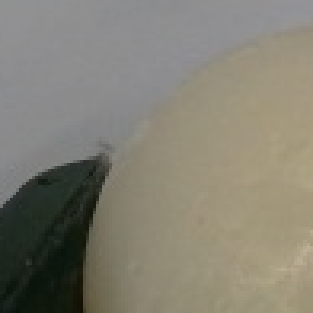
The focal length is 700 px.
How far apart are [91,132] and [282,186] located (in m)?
0.10

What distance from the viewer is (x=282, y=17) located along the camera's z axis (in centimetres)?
18.0

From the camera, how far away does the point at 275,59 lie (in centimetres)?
8.2

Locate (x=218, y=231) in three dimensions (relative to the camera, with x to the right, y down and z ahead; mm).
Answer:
(7, 8, 74)

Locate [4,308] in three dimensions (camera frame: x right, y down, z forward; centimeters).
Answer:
(-1.4, 1.4, 6.9)

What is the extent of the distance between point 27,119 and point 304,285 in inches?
4.74

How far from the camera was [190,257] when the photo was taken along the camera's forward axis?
2.91 inches

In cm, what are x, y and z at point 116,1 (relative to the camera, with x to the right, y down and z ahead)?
(-1.0, -4.1, 19.0)

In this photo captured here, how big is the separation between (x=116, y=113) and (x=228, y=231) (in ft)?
0.34

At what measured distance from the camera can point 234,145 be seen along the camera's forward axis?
0.08 meters

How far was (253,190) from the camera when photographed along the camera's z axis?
0.242ft

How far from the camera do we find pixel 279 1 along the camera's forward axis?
182 mm

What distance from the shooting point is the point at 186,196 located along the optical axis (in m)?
0.08

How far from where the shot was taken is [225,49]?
178 millimetres

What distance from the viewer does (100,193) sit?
8.9 cm
